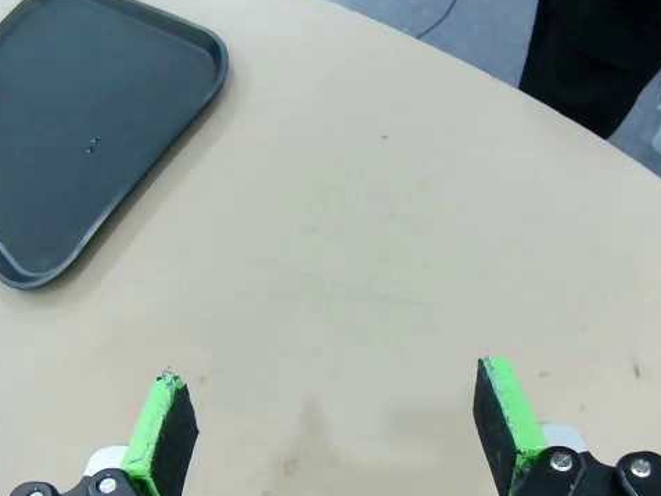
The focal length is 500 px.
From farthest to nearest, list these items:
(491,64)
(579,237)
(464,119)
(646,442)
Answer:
(491,64)
(464,119)
(579,237)
(646,442)

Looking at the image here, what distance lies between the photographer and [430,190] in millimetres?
343

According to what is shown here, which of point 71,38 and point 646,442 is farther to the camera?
point 71,38

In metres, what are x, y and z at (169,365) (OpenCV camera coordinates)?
(-0.106, 0.076, 0.312)

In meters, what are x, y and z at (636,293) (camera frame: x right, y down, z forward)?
(0.208, 0.029, 0.298)

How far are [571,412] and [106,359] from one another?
30.7 cm

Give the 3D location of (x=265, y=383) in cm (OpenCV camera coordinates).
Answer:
(-4.1, 8.3, 30.2)

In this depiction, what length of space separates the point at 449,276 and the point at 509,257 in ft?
0.142

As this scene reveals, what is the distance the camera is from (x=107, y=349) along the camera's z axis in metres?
0.320

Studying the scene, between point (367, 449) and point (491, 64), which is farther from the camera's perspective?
point (491, 64)

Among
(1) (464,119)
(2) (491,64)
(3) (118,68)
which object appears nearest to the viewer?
(1) (464,119)

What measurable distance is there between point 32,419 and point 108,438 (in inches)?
2.69

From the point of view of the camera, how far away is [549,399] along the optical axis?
278mm

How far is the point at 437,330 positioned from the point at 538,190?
0.418ft

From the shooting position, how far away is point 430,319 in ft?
1.009

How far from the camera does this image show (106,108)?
1.316 ft

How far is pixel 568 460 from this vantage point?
84 millimetres

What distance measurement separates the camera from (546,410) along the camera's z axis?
0.277 metres

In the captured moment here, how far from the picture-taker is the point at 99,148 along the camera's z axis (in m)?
0.385

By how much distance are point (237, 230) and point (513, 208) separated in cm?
19.2

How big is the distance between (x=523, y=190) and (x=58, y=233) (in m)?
0.352

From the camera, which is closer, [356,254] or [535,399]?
[535,399]

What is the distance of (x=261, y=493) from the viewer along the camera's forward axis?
275 mm
